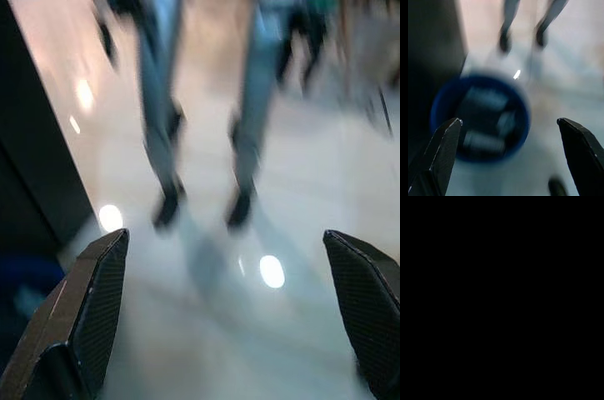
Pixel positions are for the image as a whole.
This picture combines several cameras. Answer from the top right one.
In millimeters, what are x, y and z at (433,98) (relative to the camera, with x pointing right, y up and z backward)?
(-258, -2, -579)

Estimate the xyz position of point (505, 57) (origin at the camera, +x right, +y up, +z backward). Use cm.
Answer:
(-0.2, 25.3, -102.3)

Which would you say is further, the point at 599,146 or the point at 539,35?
the point at 539,35

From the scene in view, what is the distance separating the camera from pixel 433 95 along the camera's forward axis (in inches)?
22.54

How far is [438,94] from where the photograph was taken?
1.877ft

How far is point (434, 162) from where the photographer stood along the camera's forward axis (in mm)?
68

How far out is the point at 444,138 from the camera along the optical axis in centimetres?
8.0

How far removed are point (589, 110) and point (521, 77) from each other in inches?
15.39

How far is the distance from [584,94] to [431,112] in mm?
772

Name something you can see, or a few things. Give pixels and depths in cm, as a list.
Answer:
- bucket (524,122): 60.3 cm

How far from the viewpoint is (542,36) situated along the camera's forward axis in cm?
112.6

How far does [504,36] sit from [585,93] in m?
0.621

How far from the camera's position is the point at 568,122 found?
98 mm

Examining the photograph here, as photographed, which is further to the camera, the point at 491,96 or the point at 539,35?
the point at 539,35

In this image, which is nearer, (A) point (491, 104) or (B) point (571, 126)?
(B) point (571, 126)

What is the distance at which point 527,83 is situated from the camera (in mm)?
930

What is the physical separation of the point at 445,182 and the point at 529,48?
3.504ft

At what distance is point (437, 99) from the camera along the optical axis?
562 mm
